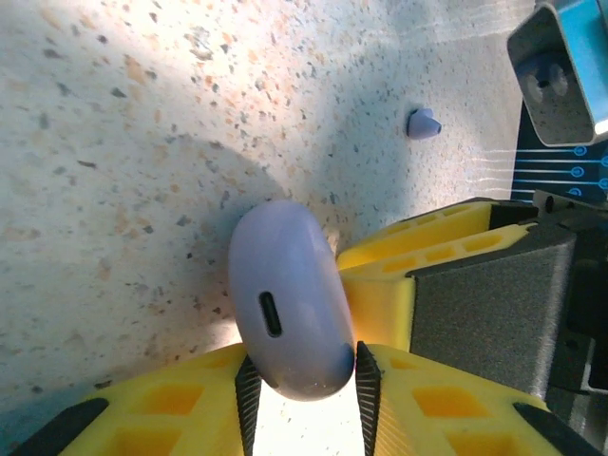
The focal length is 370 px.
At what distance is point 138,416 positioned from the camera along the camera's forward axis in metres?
0.061

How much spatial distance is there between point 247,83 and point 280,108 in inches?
0.59

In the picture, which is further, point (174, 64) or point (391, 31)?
point (391, 31)

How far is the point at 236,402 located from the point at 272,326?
1.6cm

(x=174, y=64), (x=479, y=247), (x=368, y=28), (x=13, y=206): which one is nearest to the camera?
(x=13, y=206)

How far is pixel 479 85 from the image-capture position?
33.3 centimetres

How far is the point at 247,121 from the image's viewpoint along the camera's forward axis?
0.100 metres

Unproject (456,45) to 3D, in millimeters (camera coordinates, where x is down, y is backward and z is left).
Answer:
(-129, -258, -108)

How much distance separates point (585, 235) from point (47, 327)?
0.114 metres

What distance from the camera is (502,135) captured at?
475mm

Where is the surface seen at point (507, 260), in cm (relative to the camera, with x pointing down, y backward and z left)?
(0.8, -8.6, -4.7)

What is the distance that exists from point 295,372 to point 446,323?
4.1 cm

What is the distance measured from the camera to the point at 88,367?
2.81 inches

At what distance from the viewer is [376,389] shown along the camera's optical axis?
73 mm

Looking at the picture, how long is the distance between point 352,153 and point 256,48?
6.3 cm

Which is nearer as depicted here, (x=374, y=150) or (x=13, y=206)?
(x=13, y=206)

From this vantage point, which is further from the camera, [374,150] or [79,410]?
[374,150]

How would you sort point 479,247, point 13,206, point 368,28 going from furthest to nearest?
point 368,28 → point 479,247 → point 13,206

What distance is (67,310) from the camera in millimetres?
67

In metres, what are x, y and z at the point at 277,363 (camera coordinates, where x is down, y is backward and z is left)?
(0.028, -0.077, 0.005)

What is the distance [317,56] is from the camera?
123 millimetres

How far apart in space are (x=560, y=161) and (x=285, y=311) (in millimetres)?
732

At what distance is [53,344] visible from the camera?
66mm
